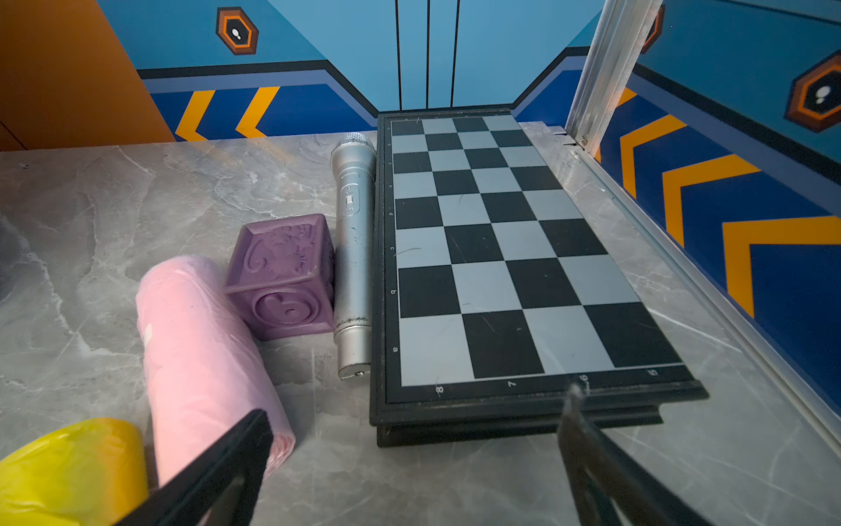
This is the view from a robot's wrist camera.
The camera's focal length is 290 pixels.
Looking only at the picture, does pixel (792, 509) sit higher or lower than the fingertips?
lower

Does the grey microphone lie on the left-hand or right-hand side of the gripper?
left

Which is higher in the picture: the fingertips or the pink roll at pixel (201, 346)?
the pink roll at pixel (201, 346)

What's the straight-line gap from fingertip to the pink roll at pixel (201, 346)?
around 0.12 m

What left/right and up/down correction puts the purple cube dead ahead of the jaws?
left 0.08 m and up 0.00 m

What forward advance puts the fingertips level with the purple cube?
around 0.09 m

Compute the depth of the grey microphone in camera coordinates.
around 0.21 m

